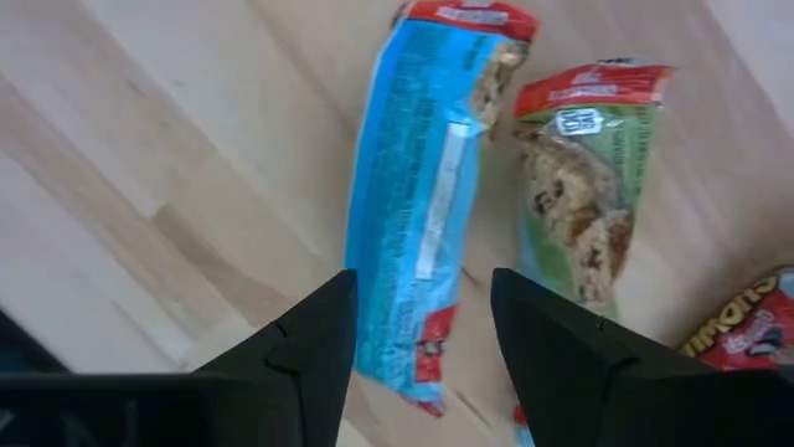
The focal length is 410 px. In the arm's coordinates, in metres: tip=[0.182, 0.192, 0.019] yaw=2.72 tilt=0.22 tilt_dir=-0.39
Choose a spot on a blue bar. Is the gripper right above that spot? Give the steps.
Blue bar: pixel (418, 224)
Where the gripper would land: (433, 289)
Offset right in the image ≈ -0.005 m
Offset up in the image ≈ 0.019 m
Image right, in the arm's axes = (cos(yaw), sin(yaw)) = (cos(2.72), sin(2.72)) = (-0.912, 0.409)
Image up, in the arm's axes = (-sin(yaw), cos(yaw)) = (-0.409, -0.912)
Move = offset right × image right + offset up × image up = -0.005 × (-0.912, 0.409) + 0.019 × (-0.409, -0.912) = (-0.003, -0.019) m
Goal = tip + move = (0.182, 0.192) + (-0.003, -0.019) = (0.179, 0.173) m
Length of the move = √((-0.003)² + (-0.019)²) = 0.019 m
Lined up (within 0.02 m)? 0.019 < 0.02, so yes
